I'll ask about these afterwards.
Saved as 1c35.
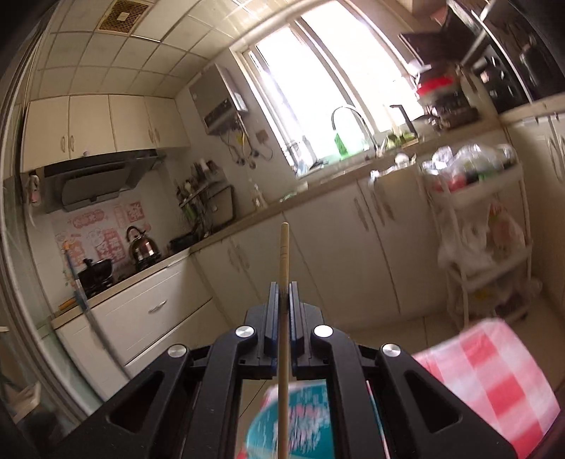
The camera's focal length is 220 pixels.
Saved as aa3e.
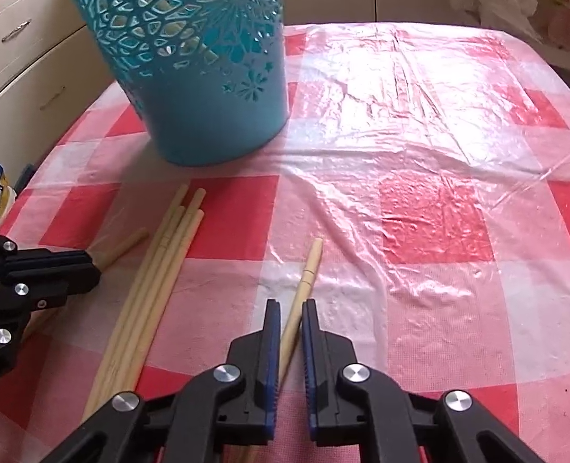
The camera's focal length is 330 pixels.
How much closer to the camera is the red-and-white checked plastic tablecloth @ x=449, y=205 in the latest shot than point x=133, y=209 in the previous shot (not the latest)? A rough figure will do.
1410 millimetres
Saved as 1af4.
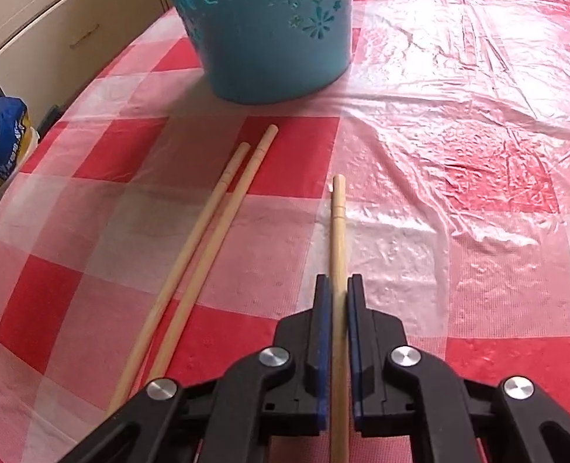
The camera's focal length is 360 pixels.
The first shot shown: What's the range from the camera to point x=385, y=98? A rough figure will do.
1132 millimetres
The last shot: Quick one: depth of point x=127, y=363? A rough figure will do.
131 millimetres
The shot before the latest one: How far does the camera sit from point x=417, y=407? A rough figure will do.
70 millimetres
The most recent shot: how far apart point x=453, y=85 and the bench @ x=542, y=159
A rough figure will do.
72 millimetres
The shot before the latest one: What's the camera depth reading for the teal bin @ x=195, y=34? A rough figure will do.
128 millimetres
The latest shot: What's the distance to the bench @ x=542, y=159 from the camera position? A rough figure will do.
142 millimetres
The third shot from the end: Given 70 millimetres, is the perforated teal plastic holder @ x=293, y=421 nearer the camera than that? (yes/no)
No
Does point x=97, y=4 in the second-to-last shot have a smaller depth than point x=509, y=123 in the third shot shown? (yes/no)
Yes
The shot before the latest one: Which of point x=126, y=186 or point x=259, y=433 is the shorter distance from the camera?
Point x=259, y=433
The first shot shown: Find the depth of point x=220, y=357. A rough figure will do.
62 millimetres
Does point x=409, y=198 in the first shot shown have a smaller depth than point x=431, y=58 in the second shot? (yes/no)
No
